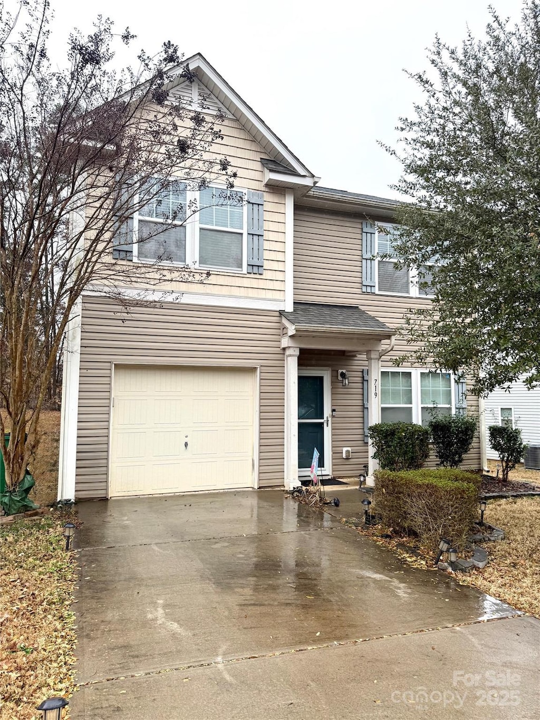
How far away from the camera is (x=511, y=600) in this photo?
422 cm

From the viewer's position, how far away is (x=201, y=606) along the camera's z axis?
3961 mm

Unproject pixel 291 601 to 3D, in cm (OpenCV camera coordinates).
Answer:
(18, 201, 409)

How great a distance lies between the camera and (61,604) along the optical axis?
3.94 metres

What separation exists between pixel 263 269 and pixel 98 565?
5.68 m

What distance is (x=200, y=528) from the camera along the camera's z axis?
6227 millimetres

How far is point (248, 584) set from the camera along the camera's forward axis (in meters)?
4.45

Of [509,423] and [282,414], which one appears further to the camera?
[509,423]

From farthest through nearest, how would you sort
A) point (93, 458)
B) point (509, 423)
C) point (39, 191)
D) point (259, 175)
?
point (509, 423), point (259, 175), point (93, 458), point (39, 191)

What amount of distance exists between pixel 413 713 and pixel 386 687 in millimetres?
242

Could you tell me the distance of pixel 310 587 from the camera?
173 inches

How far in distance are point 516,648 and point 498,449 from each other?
7.68 meters

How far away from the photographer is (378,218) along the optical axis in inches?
413

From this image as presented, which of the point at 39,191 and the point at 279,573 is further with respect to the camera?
the point at 39,191

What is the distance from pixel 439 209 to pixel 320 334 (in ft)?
9.79

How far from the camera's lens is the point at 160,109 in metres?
8.23

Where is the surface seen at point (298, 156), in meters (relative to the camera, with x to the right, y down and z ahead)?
(0.52, -3.71, 8.98)

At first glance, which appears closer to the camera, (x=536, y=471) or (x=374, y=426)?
(x=374, y=426)

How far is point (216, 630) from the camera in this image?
11.6 ft

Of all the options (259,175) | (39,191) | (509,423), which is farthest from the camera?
(509,423)

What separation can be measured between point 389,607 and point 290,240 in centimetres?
669

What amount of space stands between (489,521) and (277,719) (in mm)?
5285

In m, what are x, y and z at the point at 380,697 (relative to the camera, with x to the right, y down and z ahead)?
(0.62, 1.91, 2.78)
